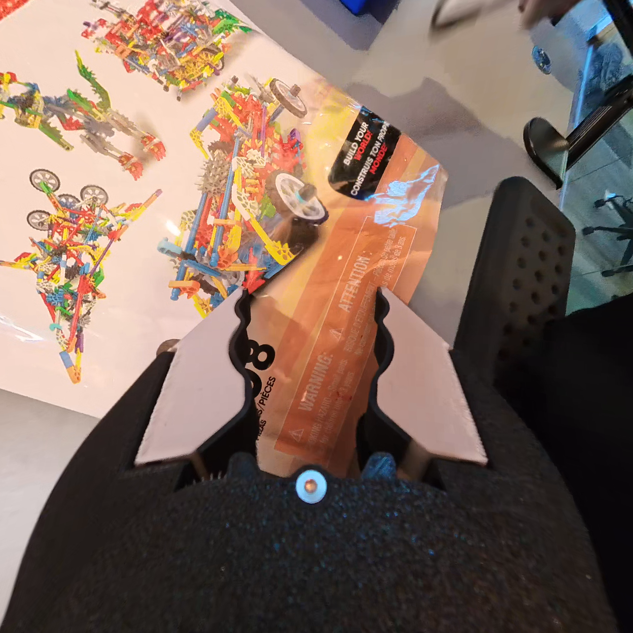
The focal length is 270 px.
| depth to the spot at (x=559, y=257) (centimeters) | 24.7 |
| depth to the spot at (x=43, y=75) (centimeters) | 12.8 |
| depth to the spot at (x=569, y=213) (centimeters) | 207.9 |
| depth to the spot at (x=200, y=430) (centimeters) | 6.5 |
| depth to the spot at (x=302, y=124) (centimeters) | 17.7 |
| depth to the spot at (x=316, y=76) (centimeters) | 18.5 |
